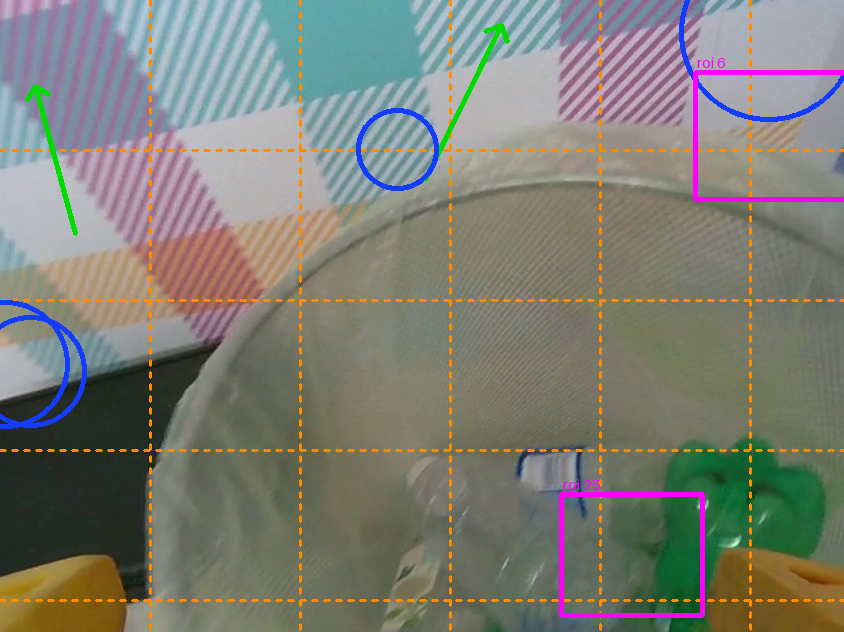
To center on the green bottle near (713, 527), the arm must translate right.
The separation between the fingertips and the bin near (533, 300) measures 23.6 cm.
